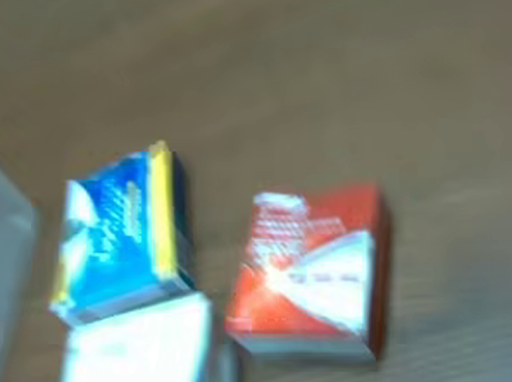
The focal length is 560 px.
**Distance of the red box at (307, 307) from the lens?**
27 cm

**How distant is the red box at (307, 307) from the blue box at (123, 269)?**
12 cm

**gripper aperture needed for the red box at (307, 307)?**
7 cm

